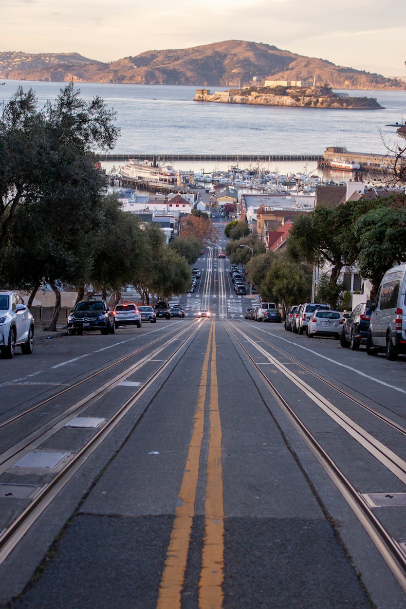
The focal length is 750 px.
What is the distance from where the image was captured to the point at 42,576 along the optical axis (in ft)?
14.2

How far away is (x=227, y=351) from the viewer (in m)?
21.9

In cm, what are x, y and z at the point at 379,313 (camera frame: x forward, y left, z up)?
(2213, -521, -27)

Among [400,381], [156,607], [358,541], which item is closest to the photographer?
[156,607]

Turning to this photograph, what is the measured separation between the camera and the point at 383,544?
4948mm

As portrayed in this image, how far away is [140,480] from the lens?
6.47 metres

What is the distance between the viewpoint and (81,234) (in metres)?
31.6

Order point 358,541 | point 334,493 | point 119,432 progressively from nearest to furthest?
point 358,541 < point 334,493 < point 119,432

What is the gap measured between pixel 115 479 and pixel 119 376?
25.2 ft

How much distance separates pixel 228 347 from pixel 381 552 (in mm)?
18973

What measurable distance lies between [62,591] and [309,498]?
250cm

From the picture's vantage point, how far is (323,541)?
5028 mm

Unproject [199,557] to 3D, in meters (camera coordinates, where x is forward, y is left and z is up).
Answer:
(4.66, 0.02, -1.57)

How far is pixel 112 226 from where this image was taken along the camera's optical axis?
4060 centimetres

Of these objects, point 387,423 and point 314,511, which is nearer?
point 314,511

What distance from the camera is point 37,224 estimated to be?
2830cm

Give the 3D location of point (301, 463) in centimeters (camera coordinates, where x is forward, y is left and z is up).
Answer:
(724, -95, -153)

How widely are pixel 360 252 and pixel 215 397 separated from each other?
79.8 feet

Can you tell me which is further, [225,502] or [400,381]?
[400,381]

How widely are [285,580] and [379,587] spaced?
540 mm

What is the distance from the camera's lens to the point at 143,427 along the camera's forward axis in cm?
897

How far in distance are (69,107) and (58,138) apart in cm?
187

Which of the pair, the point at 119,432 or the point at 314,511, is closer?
the point at 314,511
